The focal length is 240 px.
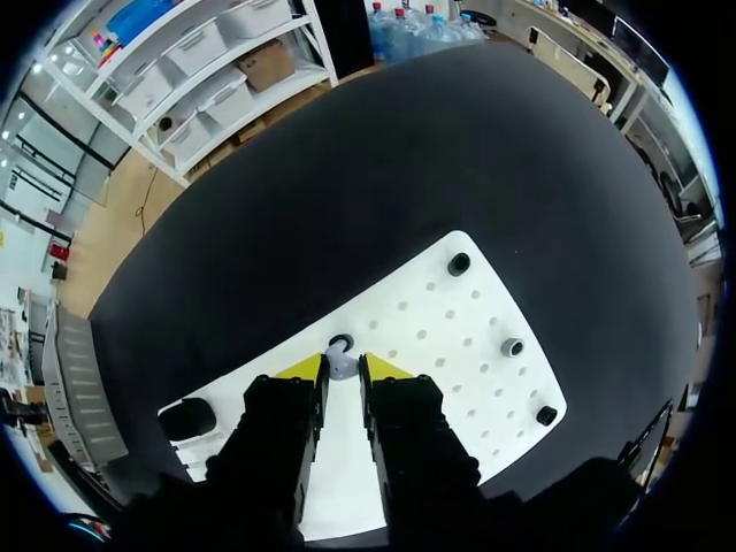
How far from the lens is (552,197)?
0.140 meters

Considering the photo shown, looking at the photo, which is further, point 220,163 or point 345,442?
point 220,163

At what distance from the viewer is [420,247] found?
0.489ft

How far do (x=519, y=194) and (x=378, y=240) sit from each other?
0.114 meters

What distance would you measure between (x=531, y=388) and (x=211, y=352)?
22.5 centimetres

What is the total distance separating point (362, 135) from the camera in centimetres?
18.0

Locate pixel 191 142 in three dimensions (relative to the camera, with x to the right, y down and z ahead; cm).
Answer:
(-91.3, -71.4, 101.1)

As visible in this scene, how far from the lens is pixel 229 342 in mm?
154

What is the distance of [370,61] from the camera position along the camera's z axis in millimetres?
1213

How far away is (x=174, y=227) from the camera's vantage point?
196 mm

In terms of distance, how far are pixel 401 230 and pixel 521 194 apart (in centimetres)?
10.0

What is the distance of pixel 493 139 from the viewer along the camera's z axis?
0.526ft

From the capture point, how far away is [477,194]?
151 millimetres

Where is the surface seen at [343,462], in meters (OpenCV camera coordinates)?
(-0.006, 0.120, 0.115)

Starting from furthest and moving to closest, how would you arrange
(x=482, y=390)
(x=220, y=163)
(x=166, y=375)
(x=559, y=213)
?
(x=220, y=163), (x=166, y=375), (x=559, y=213), (x=482, y=390)

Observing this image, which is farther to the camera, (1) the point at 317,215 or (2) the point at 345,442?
(1) the point at 317,215

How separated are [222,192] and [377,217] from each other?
0.144 metres

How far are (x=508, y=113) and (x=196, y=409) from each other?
36.2cm

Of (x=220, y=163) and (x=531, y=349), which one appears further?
(x=220, y=163)

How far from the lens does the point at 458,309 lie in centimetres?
12.9

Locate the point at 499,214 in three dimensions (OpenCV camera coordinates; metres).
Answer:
(0.102, -0.038, 0.144)

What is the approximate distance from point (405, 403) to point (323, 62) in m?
1.635

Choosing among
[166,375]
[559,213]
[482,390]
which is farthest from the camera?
[166,375]
